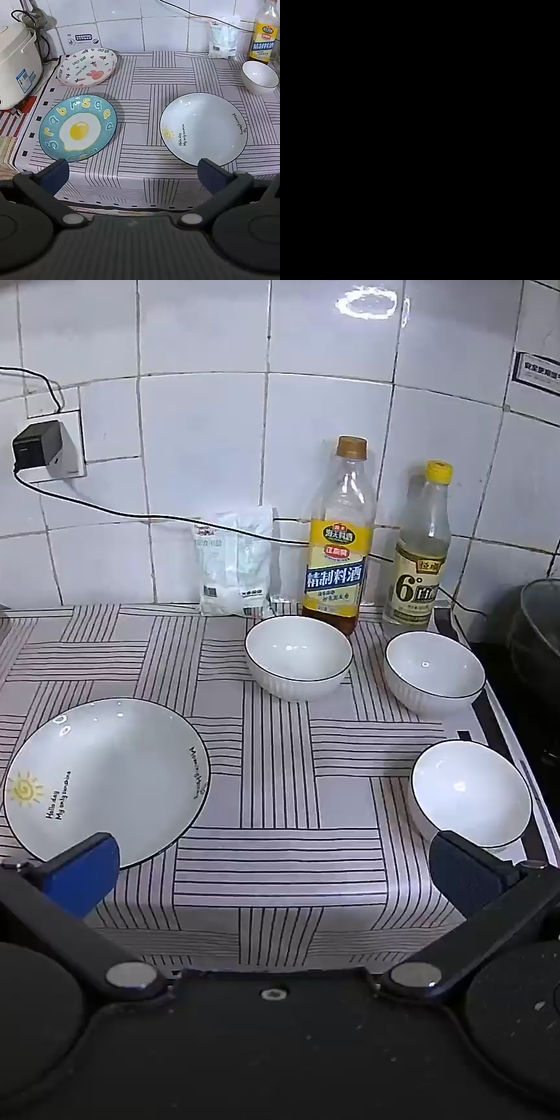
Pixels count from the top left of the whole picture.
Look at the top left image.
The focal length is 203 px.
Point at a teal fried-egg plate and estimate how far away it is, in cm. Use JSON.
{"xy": [78, 128], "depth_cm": 49.2}
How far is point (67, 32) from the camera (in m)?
0.65
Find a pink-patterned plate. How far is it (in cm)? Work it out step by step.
Pixel: (87, 67)
Endpoints: (56, 77), (117, 58)
Apparent size = sqrt((117 - 56)^2 + (77 - 58)^2) = 64 px
True size: about 20.3 cm
Distance = focal length * true size / apparent size = 203 * 20.3 / 64 = 64.4 cm
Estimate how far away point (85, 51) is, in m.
0.68
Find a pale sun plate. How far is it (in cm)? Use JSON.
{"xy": [203, 129], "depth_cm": 44.7}
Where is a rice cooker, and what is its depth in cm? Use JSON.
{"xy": [3, 67], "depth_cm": 46.6}
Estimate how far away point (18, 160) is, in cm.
45.9
